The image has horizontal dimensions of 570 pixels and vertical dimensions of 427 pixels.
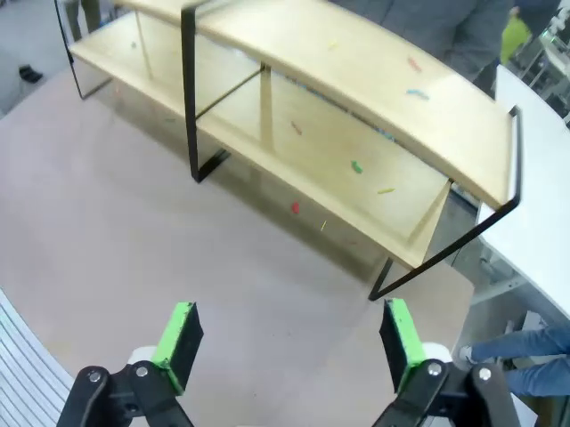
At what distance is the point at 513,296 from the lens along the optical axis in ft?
5.16

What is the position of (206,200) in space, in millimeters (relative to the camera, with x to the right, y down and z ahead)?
(-148, -35, 589)

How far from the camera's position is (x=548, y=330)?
2.877 ft

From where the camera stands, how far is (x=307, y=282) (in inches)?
21.62

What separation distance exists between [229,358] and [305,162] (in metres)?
0.32

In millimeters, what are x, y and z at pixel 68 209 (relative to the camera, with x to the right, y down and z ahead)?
(-422, -20, 528)

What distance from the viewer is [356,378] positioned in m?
0.48

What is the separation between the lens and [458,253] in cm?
149.7

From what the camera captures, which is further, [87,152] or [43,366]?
[87,152]

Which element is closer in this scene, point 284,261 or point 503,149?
point 503,149

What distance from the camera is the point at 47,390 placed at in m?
0.38

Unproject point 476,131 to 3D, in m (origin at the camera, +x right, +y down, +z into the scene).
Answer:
(0.212, -0.099, 0.307)

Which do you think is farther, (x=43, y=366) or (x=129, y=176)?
(x=129, y=176)

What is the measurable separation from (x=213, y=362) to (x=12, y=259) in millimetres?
439

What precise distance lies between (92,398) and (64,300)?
19.73 inches

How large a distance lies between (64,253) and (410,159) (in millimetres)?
634

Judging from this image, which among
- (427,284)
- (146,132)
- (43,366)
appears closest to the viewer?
(43,366)

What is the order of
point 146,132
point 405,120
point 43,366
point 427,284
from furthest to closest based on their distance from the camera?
1. point 146,132
2. point 427,284
3. point 43,366
4. point 405,120

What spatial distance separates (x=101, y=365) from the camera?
1.387 feet

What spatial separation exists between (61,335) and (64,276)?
0.352 feet

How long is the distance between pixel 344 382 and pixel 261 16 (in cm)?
54.8

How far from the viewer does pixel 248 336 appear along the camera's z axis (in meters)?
0.49

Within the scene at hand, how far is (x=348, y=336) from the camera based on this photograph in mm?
515
